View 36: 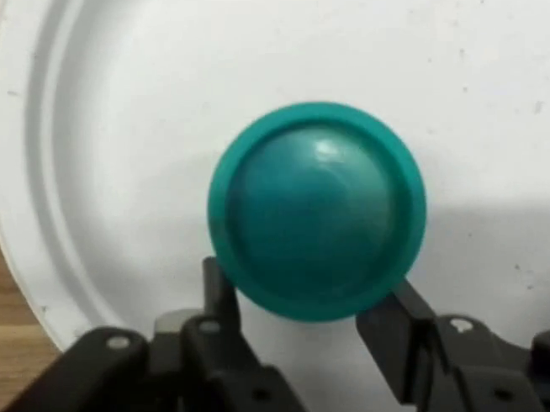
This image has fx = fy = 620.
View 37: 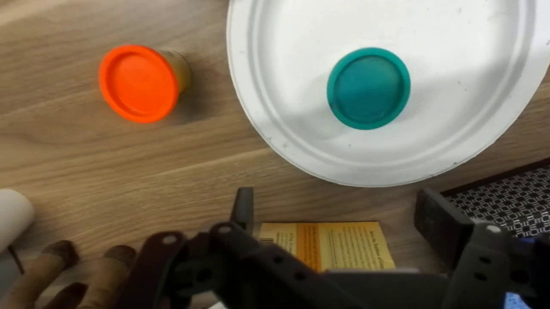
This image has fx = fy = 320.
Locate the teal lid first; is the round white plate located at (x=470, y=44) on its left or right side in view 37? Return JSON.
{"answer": "right"}
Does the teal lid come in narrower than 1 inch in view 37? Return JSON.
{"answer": false}
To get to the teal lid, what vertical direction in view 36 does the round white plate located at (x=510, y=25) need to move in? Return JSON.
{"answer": "down"}
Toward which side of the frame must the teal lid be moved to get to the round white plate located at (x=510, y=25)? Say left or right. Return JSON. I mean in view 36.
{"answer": "right"}
